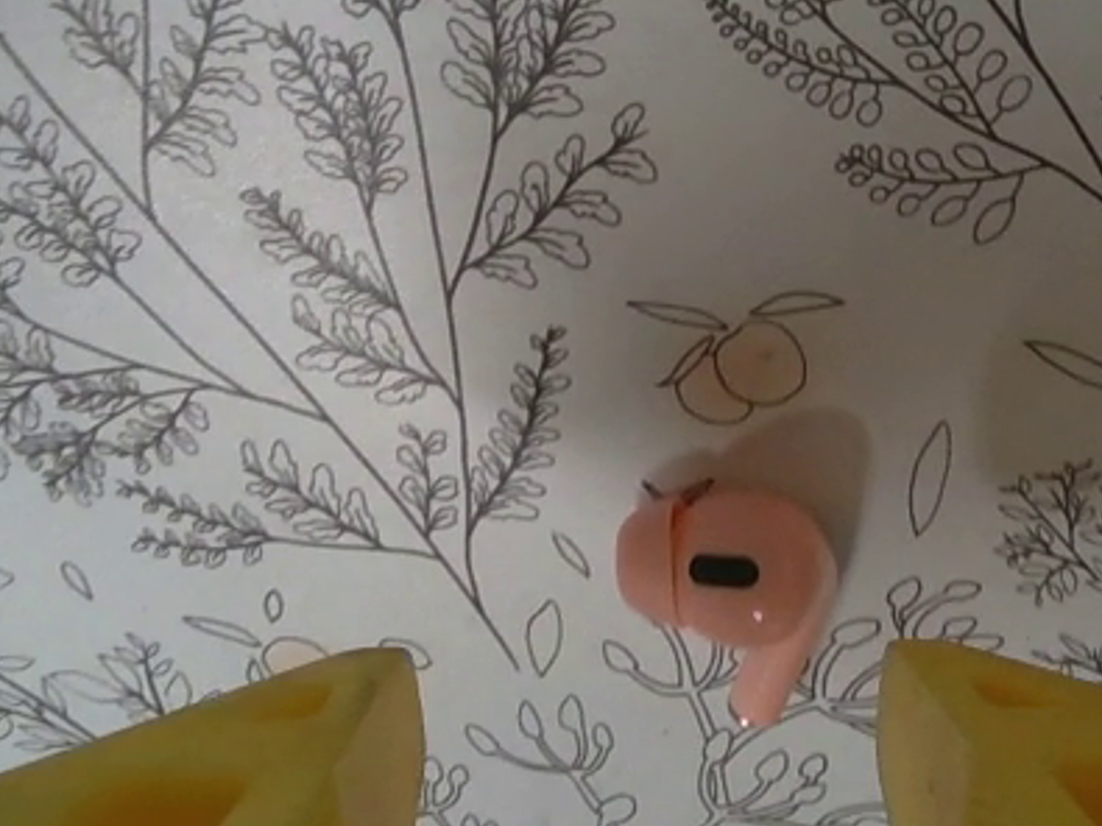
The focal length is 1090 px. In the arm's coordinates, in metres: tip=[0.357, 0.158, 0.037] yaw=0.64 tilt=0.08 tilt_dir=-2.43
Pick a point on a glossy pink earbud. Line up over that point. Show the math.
Glossy pink earbud: pixel (729, 565)
Going straight down, the gripper lands at: (658, 581)
Error right in the picture ≈ 0.007 m
Error up in the picture ≈ 0.005 m
Picture right, in the arm's axes = (cos(yaw), sin(yaw)) = (cos(0.64), sin(0.64)) = (0.802, 0.597)
Picture up, in the arm's axes = (-sin(yaw), cos(yaw)) = (-0.597, 0.802)
Move = error right × picture right + error up × picture up = 0.007 × (0.802, 0.597) + 0.005 × (-0.597, 0.802) = (0.003, 0.008) m
Goal = tip + move = (0.357, 0.158) + (0.003, 0.008) = (0.360, 0.166) m
Length of the move = √(0.003² + 0.008²) = 0.009 m
Already lined up (within 0.02 m)? 0.009 < 0.02, so yes
